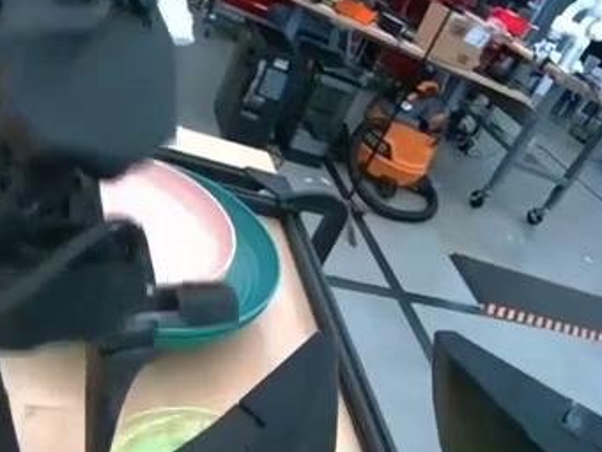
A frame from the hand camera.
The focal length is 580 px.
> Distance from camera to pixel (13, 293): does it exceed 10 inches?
nope
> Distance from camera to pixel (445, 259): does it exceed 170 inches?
nope
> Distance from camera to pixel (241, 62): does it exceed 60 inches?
yep
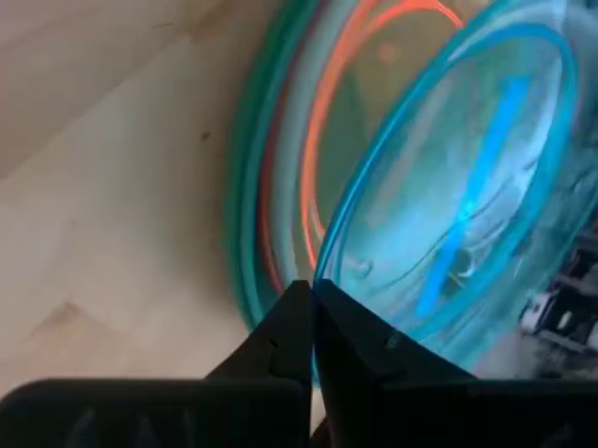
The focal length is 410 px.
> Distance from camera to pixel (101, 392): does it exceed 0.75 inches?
yep
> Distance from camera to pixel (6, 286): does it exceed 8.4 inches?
nope
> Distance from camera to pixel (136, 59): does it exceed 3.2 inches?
yep
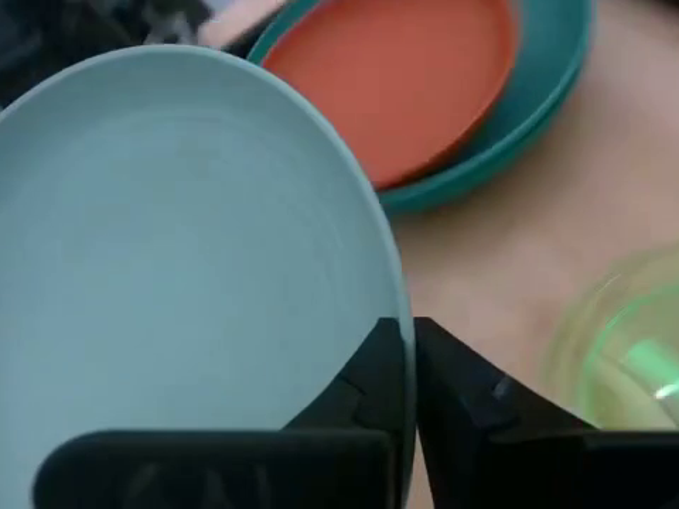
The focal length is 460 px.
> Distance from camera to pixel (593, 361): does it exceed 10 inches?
nope
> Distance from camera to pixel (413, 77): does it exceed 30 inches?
nope
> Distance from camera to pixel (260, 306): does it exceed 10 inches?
nope
